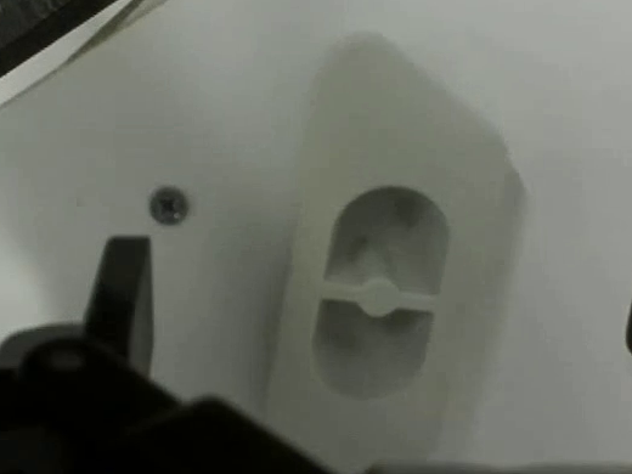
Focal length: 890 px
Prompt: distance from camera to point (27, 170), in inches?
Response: 6.6 inches

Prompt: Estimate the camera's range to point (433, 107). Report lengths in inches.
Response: 6.5 inches

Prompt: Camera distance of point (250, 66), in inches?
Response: 6.5 inches

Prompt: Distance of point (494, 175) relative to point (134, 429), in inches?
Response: 3.7 inches

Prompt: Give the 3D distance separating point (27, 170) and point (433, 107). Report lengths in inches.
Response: 3.1 inches

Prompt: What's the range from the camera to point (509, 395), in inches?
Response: 7.7 inches

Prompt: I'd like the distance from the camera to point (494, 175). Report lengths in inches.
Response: 6.5 inches

